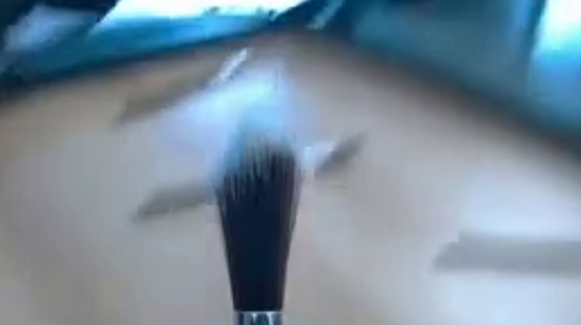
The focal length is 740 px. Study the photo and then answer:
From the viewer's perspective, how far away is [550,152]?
0.522m

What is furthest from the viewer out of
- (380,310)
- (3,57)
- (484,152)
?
(3,57)

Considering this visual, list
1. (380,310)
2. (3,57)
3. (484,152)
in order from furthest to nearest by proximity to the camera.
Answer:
1. (3,57)
2. (484,152)
3. (380,310)

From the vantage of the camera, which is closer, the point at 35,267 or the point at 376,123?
the point at 35,267

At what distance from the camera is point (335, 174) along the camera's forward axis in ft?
1.612

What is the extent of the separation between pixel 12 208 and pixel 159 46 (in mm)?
282

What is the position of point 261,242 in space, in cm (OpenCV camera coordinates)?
(-0.4, 1.2, 10.5)

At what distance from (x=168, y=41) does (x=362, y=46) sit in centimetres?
17.7

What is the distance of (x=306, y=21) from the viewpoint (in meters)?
0.734

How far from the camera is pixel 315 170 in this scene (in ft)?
1.620

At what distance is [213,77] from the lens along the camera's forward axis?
24.83 inches

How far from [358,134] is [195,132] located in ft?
0.385

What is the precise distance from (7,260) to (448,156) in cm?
29.6

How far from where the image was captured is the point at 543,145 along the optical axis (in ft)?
1.743

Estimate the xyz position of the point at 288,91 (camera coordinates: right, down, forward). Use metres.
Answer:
(-0.004, -0.056, 0.611)

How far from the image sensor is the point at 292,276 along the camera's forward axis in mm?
392

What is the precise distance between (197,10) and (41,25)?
15.8 cm

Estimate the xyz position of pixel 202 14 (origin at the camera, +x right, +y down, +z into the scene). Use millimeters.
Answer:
(-87, -140, 718)

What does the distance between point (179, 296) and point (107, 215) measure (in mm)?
93

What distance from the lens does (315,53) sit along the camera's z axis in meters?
0.685

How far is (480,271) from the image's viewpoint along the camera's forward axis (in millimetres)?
401

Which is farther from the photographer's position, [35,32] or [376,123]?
[35,32]
